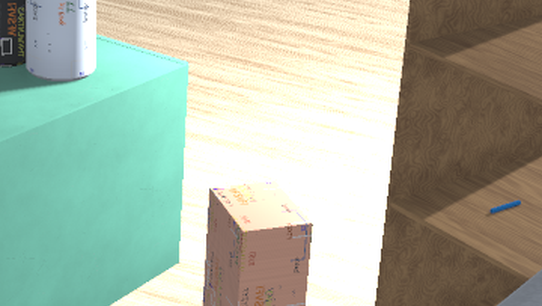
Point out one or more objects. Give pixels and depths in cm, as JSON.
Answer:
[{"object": "can", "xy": [60, 11], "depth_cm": 121.9}, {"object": "box", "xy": [255, 287], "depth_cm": 114.7}]

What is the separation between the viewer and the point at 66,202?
1.22 meters

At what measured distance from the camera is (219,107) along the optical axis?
6.021 ft

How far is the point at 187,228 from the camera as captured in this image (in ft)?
4.89

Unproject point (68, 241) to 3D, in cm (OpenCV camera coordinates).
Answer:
(-19.1, 8.4, 123.6)

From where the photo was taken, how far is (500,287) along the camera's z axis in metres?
1.38

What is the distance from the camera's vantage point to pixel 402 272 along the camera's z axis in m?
1.26

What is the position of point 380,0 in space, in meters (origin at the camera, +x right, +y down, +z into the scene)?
(0.204, -0.285, 2.377)

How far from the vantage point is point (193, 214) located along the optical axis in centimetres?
152.3

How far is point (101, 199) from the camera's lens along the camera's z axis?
1.26m

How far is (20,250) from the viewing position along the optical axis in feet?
3.87
